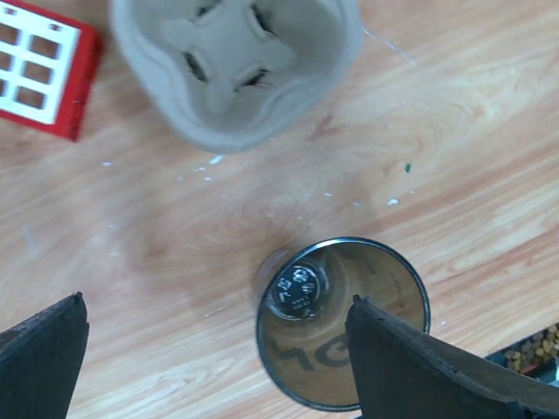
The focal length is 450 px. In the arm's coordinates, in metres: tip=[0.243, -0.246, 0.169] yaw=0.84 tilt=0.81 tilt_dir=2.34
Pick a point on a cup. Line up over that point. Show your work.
Cup: pixel (312, 276)
Where the gripper would land: (197, 261)
Offset right in the image ≈ 0.078 m
Offset up in the image ≈ -0.009 m
Image right, in the arm's axes = (cos(yaw), sin(yaw)) = (cos(0.84), sin(0.84)) = (0.667, 0.745)
Image up, in the arm's axes = (-sin(yaw), cos(yaw)) = (-0.745, 0.667)
Move = offset right × image right + offset up × image up = 0.078 × (0.667, 0.745) + (-0.009) × (-0.745, 0.667) = (0.059, 0.052) m
Target = tip + move = (0.243, -0.246) + (0.059, 0.052) = (0.302, -0.194) m
Length of the move = √(0.059² + 0.052²) = 0.079 m
Lined up already (within 0.02 m)? 0.079 ≥ 0.02, so no
